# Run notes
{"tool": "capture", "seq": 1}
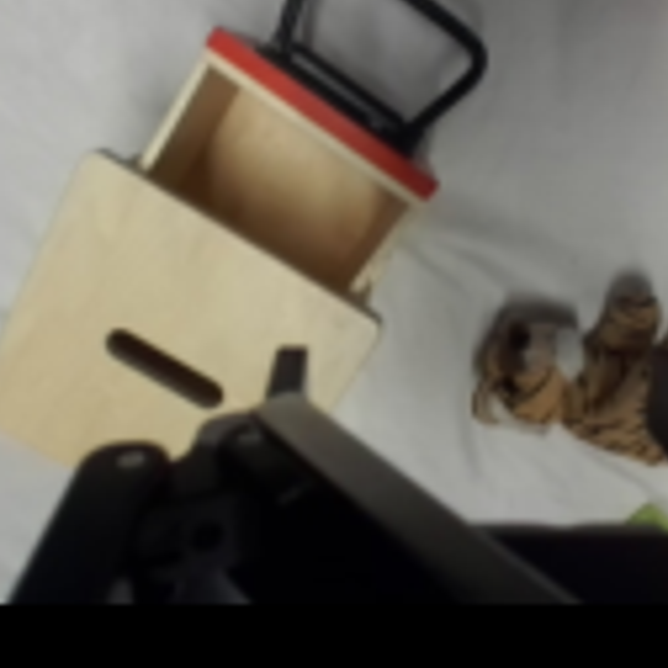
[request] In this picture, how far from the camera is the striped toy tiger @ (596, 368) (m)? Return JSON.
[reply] {"answer_m": 0.362}
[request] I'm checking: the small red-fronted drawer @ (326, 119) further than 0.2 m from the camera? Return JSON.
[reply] {"answer": true}
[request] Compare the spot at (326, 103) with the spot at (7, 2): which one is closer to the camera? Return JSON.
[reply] {"answer": "spot at (326, 103)"}
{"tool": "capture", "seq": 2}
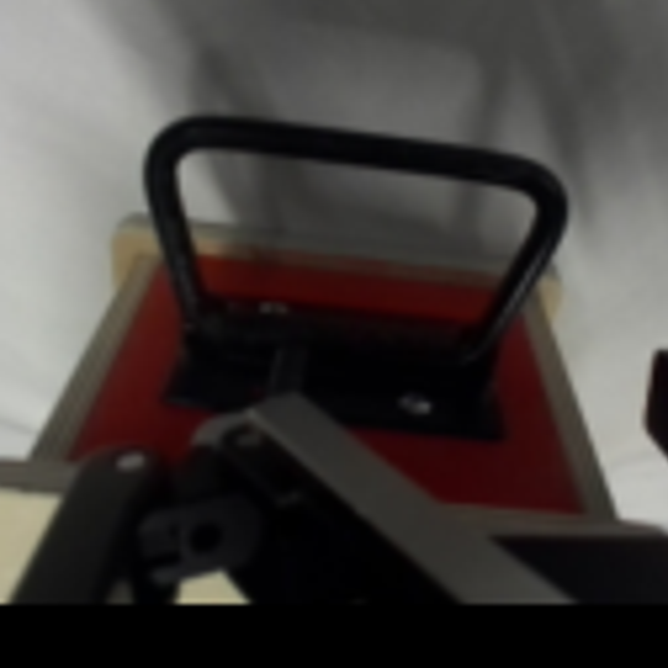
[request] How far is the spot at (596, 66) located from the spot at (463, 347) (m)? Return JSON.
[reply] {"answer_m": 0.087}
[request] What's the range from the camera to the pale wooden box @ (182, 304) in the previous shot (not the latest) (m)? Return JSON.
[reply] {"answer_m": 0.293}
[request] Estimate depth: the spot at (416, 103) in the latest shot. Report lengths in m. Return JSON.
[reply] {"answer_m": 0.182}
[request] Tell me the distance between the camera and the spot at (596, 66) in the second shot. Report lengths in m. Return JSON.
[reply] {"answer_m": 0.171}
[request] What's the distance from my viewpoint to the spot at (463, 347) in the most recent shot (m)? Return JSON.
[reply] {"answer_m": 0.169}
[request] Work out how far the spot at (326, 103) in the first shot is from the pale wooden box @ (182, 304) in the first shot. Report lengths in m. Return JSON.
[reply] {"answer_m": 0.110}
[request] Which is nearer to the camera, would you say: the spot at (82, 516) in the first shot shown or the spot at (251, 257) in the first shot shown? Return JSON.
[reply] {"answer": "spot at (82, 516) in the first shot shown"}
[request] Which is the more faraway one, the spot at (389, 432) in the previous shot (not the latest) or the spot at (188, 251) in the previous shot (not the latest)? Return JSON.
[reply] {"answer": "spot at (389, 432) in the previous shot (not the latest)"}
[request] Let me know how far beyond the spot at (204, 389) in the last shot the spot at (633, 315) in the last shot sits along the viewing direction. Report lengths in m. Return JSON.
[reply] {"answer_m": 0.059}
